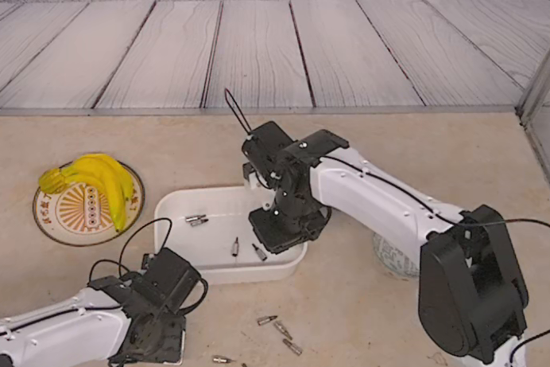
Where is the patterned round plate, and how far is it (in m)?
(79, 215), 1.064 m
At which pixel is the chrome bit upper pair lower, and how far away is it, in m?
(295, 348), 0.903 m
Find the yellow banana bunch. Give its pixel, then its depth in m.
(116, 183), 1.033 m
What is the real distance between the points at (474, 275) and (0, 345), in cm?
45.6
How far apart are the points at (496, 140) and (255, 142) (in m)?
0.624
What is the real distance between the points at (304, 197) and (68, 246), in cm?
46.0
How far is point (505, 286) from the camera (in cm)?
59.1
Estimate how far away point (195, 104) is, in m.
1.261
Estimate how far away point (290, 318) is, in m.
0.943
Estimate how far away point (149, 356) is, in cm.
78.9
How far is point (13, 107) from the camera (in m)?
1.271
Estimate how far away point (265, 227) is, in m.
0.874
